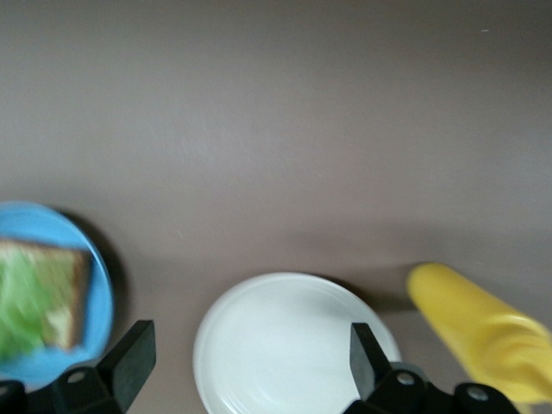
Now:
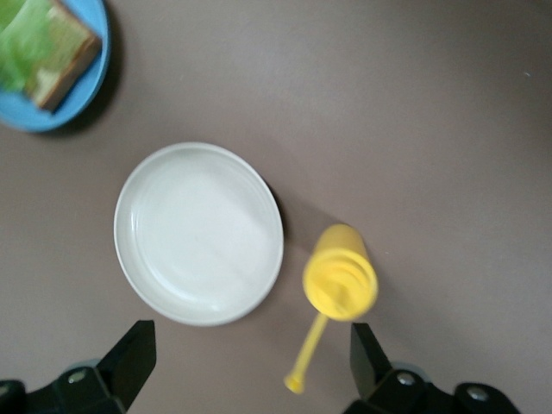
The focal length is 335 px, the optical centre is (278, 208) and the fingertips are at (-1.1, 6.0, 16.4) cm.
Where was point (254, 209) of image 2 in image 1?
[329, 307]
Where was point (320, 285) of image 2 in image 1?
[503, 375]
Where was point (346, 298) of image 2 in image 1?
[541, 379]
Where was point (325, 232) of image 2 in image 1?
[410, 282]
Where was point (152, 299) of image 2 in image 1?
out of view
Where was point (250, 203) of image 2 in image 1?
[323, 305]
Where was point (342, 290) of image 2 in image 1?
[531, 370]
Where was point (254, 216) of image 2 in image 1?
[333, 313]
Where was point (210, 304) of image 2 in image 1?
out of view
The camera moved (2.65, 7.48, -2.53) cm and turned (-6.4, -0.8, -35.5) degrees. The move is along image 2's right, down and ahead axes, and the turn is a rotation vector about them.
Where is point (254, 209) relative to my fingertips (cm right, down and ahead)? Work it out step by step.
In image 1: (329, 307)
Lens distortion: small
Without the rotation = (329, 307) rotated by (6.4, 0.8, 35.5) degrees = (278, 282)
Disparity in y = 282 - 209 = 73 px
Pixels from centre = 282 - 208 = 74 px
Depth = (focal length * move down - pixels from centre * move ahead) / disparity = (335 * 7.48 - 74 * (-2.53)) / 73 = (2505.8 - (-187.22)) / 73 = 2693.02 / 73 = 36.9 cm
Right of the camera = (x - centre x) * depth / focal length = (254 - 278) * 36.9 / 335 = -2.6 cm
Down from the camera = (y - centre y) * depth / focal length = (209 - 208) * 36.9 / 335 = 0.1 cm
From the fingertips = (right, down, depth) - fingertips = (-2.6, 0.1, 36.9) - (-1.1, 6.0, 16.4) = (-1.5, -5.9, 20.5) cm
Between the fingers? no
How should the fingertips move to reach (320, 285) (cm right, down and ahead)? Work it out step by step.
In image 1: (503, 375)
Lens distortion: small
Without the rotation = (503, 375) rotated by (6.4, 0.8, 35.5) degrees = (374, 426)
Disparity in y = 426 - 285 = 141 px
Pixels from centre = 426 - 208 = 218 px
Depth = (focal length * move down - pixels from centre * move ahead) / disparity = (335 * 7.48 - 218 * (-2.53)) / 141 = (2505.8 - (-551.54)) / 141 = 3057.34 / 141 = 21.7 cm
Right of the camera = (x - centre x) * depth / focal length = (320 - 278) * 21.7 / 335 = 2.7 cm
Down from the camera = (y - centre y) * depth / focal length = (285 - 208) * 21.7 / 335 = 5.0 cm
From the fingertips = (right, down, depth) - fingertips = (2.7, 5.0, 21.7) - (-1.1, 6.0, 16.4) = (3.8, -1.0, 5.3) cm
Between the fingers? no
